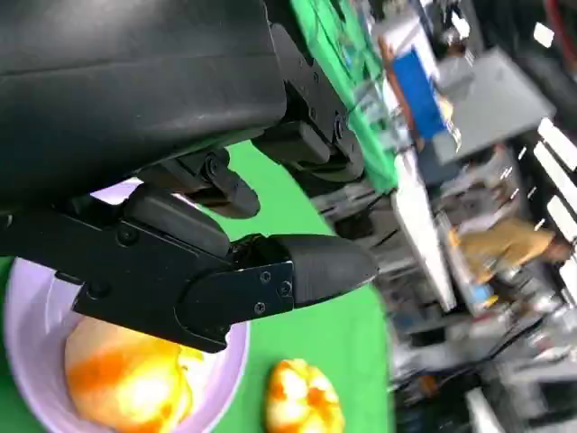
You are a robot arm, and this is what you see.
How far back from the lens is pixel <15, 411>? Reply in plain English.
Approximately 0.188 m.

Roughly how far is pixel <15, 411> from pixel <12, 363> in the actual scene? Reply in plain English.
Somewhere around 0.037 m.

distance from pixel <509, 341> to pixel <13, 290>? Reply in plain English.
Looks like 2.822 m.

